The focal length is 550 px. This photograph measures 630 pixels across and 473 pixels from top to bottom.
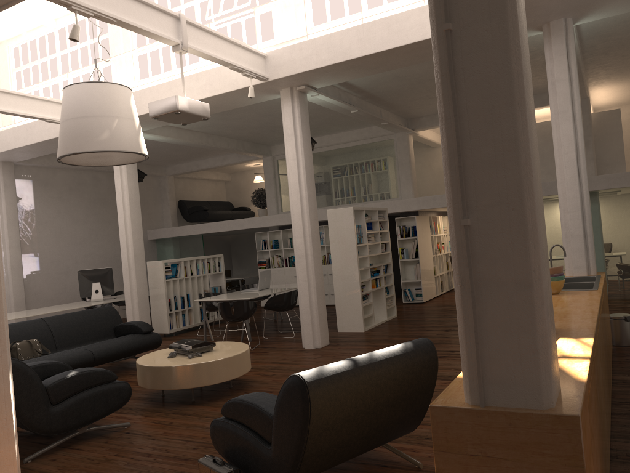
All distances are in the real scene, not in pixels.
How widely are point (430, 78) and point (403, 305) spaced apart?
6444 mm

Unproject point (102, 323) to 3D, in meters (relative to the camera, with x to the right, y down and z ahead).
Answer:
(-4.06, 1.66, 10.43)

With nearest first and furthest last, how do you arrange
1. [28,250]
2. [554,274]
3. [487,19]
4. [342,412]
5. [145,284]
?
[487,19]
[342,412]
[554,274]
[145,284]
[28,250]

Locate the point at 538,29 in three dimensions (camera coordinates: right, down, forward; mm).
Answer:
(3471, -3212, 8491)

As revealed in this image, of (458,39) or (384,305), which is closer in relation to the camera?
(458,39)

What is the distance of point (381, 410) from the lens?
422cm

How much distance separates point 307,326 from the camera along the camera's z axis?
1039 centimetres

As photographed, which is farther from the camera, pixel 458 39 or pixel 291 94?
pixel 291 94

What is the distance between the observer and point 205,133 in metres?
15.3

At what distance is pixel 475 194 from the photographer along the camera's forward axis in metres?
2.63

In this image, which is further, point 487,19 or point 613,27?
point 613,27

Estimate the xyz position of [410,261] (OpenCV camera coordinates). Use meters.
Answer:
(2.79, 0.73, 15.93)

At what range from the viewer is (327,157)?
17457 mm

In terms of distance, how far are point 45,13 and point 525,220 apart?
14.8m

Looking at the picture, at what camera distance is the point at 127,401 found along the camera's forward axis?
653 cm

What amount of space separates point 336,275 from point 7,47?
11452 millimetres

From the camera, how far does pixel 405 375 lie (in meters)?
4.32

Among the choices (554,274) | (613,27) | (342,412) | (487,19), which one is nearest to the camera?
(487,19)

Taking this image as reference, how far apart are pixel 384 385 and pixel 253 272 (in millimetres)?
19739

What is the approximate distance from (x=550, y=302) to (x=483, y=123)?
0.95m

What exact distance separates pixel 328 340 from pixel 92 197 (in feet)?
36.3

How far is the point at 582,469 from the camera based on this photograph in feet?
7.90

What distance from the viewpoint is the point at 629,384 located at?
651 centimetres
